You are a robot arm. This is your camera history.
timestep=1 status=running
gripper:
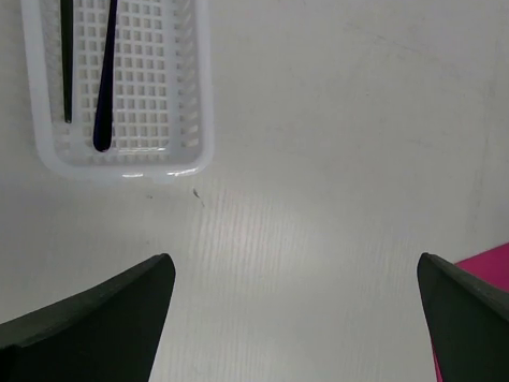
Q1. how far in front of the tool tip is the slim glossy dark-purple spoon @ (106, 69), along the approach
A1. about 17.6 cm

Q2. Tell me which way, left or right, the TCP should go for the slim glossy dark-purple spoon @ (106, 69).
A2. left

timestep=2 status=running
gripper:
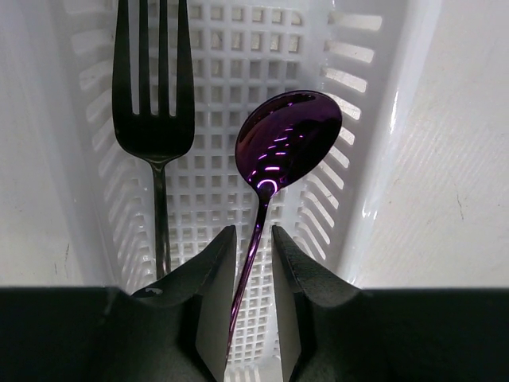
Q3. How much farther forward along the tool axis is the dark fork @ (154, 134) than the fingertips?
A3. about 0.7 cm

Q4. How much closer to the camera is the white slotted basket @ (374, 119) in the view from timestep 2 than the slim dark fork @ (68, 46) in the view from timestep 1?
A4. 16.0 cm

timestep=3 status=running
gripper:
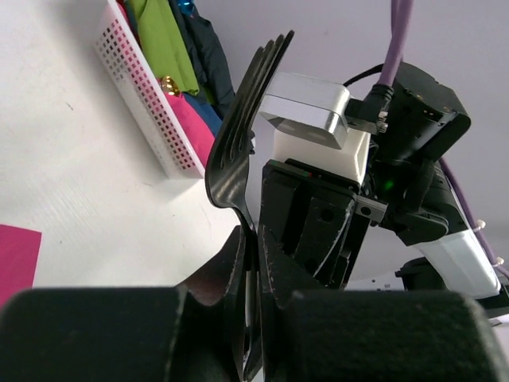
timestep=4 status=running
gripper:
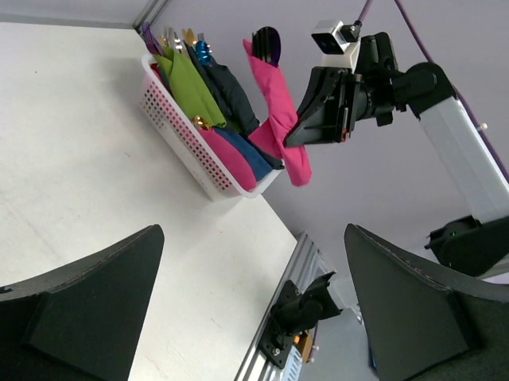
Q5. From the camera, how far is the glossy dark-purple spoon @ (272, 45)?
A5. about 38.0 cm

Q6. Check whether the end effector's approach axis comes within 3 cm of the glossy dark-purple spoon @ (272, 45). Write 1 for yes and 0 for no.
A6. 0

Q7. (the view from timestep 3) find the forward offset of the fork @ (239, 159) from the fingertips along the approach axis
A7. about 1.9 cm

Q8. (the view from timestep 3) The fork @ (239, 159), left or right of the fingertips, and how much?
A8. 0.6 cm left

